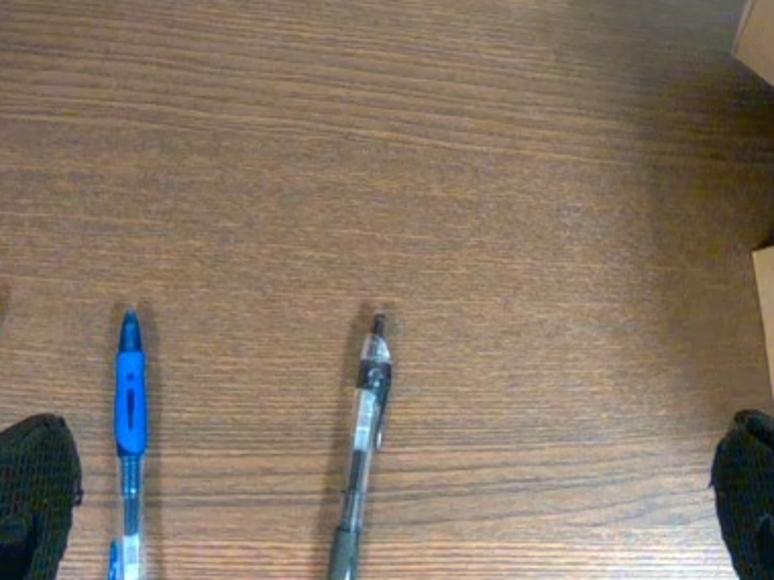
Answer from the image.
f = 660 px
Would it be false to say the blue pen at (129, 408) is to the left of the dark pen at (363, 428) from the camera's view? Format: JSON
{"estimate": "no"}
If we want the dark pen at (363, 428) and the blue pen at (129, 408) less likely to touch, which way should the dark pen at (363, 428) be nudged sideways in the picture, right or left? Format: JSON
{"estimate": "right"}
